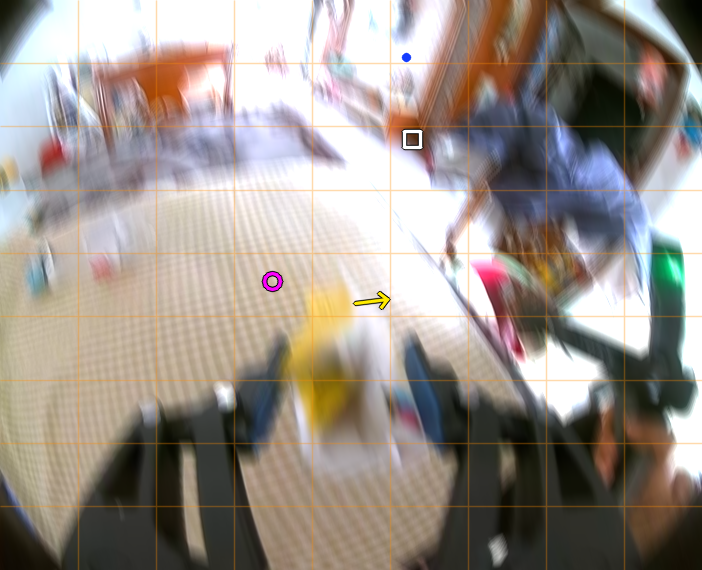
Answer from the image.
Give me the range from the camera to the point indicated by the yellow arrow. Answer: 28 centimeters
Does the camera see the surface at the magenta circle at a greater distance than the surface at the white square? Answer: no
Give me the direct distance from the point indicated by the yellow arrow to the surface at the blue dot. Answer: 304 centimeters
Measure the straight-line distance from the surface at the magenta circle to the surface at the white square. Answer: 270 centimeters
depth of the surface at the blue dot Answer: 213 centimeters
